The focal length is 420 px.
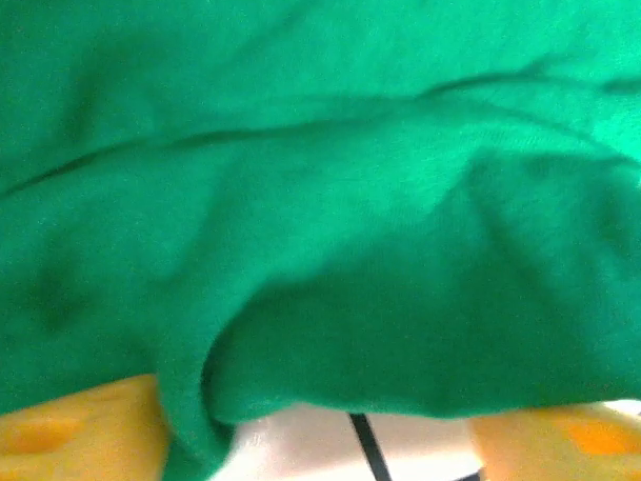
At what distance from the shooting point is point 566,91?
0.087m

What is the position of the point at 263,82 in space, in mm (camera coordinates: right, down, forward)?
(-11, -31, 82)

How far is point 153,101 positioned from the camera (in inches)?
3.16

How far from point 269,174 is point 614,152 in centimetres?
7.2

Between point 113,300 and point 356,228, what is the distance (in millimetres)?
52

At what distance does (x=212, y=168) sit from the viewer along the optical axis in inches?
3.28

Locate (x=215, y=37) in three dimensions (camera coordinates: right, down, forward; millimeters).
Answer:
(-20, -39, 79)

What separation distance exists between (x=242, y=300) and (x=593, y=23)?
0.091m

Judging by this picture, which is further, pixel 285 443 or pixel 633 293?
pixel 285 443

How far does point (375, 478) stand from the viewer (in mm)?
99

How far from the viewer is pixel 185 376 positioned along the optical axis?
3.15 inches

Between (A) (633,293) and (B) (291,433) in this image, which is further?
(B) (291,433)

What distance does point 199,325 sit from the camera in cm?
8.1

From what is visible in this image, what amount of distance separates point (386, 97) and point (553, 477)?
0.072m

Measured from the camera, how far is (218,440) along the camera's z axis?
89 millimetres

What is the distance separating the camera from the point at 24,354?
3.22 inches

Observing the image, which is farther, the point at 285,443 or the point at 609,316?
the point at 285,443

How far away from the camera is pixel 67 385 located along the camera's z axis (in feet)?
0.269

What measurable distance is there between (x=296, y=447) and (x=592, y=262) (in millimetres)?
74

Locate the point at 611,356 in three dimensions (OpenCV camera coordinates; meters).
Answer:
(0.050, 0.020, 0.072)

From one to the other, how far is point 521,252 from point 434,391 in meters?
0.032
